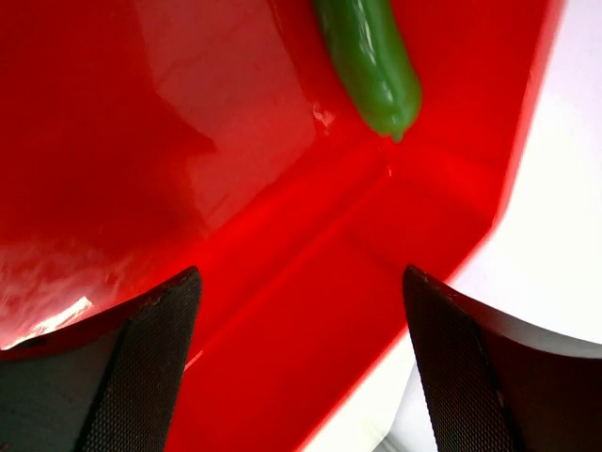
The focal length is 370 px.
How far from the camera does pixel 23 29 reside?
9.9cm

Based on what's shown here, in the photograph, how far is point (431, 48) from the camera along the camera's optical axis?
0.580 ft

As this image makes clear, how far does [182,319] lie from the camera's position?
5.02 inches

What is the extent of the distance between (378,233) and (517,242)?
226 millimetres

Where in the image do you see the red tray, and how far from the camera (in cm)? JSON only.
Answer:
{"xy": [235, 188], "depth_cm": 17.5}

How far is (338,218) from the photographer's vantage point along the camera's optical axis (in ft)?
0.81

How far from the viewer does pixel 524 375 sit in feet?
0.22

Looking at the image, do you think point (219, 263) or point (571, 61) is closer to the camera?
point (219, 263)

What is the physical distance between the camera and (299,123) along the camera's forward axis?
0.18m

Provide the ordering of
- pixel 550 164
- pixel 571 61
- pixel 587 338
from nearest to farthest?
pixel 571 61
pixel 550 164
pixel 587 338

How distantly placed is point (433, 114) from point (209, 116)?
0.418 ft

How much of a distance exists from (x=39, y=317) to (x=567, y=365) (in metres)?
0.17

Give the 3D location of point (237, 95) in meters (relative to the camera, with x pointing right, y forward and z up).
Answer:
(-0.026, 0.151, 0.053)

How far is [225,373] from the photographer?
0.665 ft

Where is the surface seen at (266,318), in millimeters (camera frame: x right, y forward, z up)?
(-20, 218, -56)

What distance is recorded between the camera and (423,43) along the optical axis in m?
0.18

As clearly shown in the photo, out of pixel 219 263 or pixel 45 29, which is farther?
pixel 219 263

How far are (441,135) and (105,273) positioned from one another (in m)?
0.19
